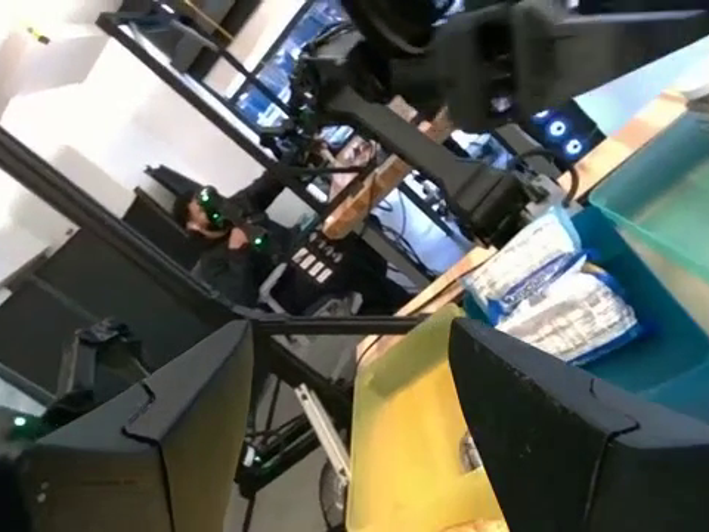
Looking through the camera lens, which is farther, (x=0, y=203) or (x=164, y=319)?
(x=0, y=203)

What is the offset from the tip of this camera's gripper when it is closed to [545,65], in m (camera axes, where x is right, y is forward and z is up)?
(0.098, 0.149, 0.123)

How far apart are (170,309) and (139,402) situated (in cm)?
330.0

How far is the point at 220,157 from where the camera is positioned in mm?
4064

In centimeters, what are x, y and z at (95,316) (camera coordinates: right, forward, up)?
(-163.3, 289.8, -32.1)

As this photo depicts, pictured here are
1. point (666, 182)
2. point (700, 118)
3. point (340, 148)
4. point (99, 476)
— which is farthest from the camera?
point (340, 148)

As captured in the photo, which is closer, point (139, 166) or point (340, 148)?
point (340, 148)

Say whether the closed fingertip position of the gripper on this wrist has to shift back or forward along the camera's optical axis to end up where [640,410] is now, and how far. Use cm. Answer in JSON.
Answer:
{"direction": "back", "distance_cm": 4.0}

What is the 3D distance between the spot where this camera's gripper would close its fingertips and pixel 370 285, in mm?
1929

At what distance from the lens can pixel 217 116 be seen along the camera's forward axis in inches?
75.09

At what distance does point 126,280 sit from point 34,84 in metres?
1.76

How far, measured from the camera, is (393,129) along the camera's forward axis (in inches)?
24.08

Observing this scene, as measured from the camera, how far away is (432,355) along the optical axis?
673mm

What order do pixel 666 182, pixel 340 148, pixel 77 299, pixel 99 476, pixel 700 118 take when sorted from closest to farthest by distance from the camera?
pixel 99 476 → pixel 700 118 → pixel 666 182 → pixel 340 148 → pixel 77 299

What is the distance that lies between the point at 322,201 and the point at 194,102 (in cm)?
65.3

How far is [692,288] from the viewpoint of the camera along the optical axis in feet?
1.54

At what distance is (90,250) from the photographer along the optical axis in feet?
10.04

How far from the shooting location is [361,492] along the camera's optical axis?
1.774 feet

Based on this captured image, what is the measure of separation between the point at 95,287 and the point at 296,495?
1808 mm

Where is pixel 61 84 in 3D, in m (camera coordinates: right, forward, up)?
(-2.383, 3.689, 1.472)

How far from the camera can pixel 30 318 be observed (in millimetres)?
2685

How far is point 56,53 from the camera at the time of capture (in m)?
3.35

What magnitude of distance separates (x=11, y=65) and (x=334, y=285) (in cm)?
306.9

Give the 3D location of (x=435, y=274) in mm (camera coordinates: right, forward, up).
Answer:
(308, 1903, -31)

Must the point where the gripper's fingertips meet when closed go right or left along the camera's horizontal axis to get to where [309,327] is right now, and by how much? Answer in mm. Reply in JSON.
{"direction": "left", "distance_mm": 67}

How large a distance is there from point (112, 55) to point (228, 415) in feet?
14.71
